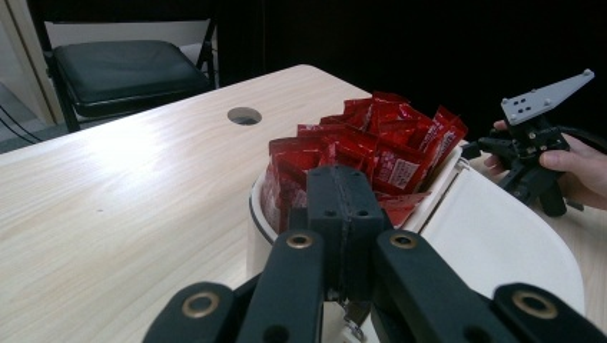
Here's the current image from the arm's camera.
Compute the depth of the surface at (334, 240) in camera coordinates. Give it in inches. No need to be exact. 3 inches
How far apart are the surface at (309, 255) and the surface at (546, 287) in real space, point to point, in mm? 168 millimeters
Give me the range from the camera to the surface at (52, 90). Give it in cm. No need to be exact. 122 centimeters
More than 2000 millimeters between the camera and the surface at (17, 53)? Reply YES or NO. NO
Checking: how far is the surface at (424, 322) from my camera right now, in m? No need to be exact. 0.05 meters
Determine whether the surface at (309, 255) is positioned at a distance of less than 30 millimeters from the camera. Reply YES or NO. NO
